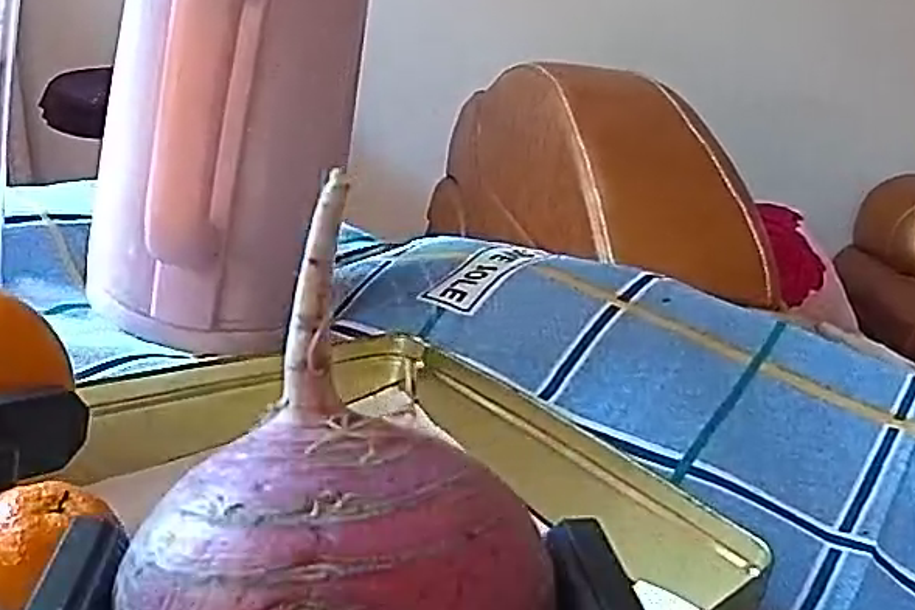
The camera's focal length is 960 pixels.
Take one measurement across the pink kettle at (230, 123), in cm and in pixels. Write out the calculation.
Actual size ≈ 12.5 cm
Opposite edges: (108, 106), (350, 141)
Size in pixels = √((350 - 108)² + (141 - 106)²) = 245 px
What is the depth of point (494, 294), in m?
0.493
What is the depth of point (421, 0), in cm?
245.3
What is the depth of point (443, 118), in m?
2.560
